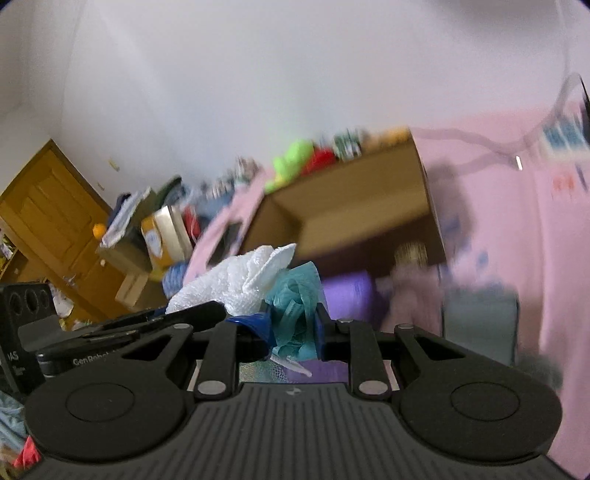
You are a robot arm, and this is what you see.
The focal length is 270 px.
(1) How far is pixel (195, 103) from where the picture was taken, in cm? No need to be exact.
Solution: ~86 cm
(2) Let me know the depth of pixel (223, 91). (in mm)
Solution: ~786 mm
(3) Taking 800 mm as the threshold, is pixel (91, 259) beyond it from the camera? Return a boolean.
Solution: true
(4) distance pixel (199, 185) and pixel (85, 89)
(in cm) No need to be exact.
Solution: ~92 cm
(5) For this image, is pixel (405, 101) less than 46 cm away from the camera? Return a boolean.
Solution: false
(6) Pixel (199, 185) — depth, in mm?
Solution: ~1248 mm
